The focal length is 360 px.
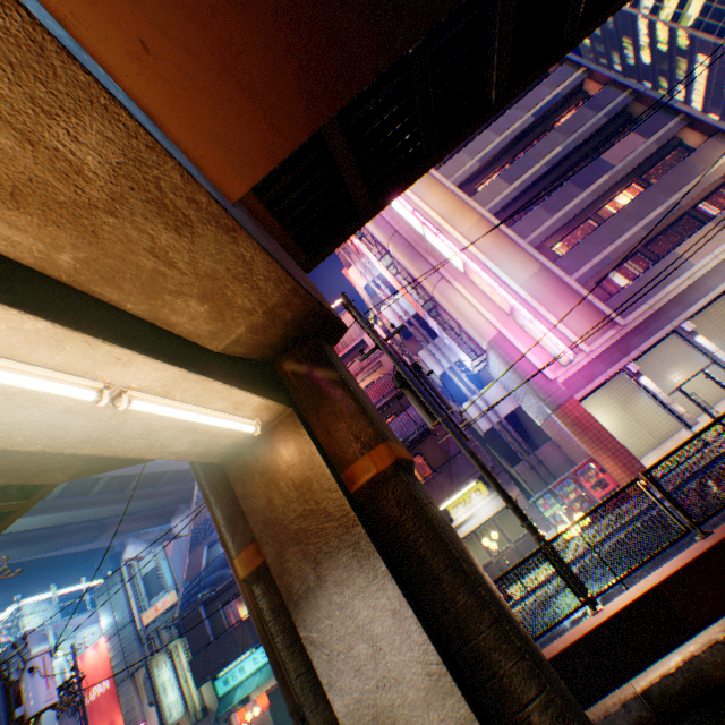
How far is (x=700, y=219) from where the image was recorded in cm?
1825

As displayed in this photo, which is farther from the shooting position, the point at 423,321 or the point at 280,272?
the point at 423,321

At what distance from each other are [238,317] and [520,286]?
57.9ft

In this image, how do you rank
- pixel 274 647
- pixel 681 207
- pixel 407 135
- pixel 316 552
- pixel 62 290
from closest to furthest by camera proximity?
1. pixel 62 290
2. pixel 316 552
3. pixel 274 647
4. pixel 407 135
5. pixel 681 207

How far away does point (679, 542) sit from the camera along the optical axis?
976 cm

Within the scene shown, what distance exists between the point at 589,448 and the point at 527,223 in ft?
39.0

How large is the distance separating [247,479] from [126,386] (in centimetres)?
280

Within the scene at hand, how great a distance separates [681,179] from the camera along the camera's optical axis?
58.0ft

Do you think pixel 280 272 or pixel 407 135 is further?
pixel 407 135

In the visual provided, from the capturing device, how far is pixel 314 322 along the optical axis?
6.33m

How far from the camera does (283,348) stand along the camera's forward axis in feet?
21.0

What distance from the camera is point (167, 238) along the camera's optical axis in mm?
3363

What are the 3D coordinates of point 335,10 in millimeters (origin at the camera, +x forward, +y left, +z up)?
(3504, 257, 3400)

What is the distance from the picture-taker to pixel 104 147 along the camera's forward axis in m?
2.62

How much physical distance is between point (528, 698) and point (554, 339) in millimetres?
14236

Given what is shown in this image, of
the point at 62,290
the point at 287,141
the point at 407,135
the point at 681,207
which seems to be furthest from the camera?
the point at 681,207

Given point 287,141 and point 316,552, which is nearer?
point 287,141

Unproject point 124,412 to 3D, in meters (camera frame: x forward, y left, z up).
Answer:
(3.85, 2.53, -0.54)

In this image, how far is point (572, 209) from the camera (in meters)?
19.0

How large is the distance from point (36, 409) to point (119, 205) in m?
1.93

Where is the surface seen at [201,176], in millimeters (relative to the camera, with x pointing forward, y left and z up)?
(3594, 1600, 1847)

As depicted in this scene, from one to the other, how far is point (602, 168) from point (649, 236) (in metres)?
4.35

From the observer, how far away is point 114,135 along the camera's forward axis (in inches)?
102
